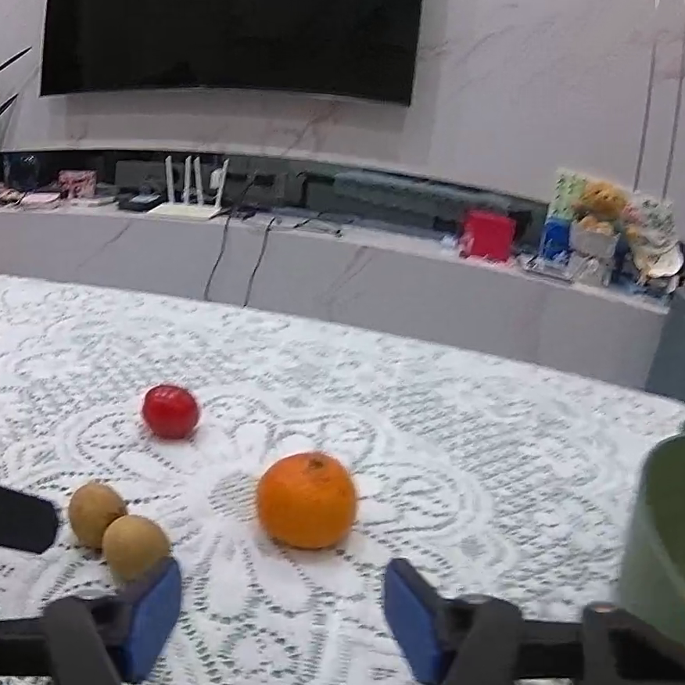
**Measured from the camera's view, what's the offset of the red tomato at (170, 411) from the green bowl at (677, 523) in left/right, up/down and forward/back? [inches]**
left by 9.4, up by 2.0 and forward by 3.9

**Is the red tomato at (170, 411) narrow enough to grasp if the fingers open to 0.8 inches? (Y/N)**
N.

